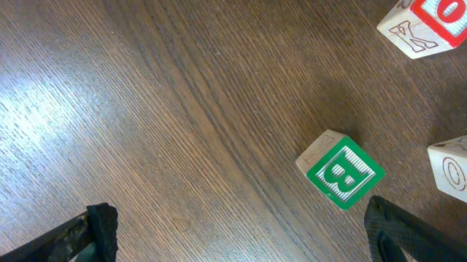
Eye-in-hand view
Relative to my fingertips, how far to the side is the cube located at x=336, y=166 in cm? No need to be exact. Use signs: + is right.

7

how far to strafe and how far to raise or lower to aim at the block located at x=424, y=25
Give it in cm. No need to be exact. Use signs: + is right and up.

(12, 7)

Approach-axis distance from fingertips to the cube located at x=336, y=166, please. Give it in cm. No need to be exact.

6

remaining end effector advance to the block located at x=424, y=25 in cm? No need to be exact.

9

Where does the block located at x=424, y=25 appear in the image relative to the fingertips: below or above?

above

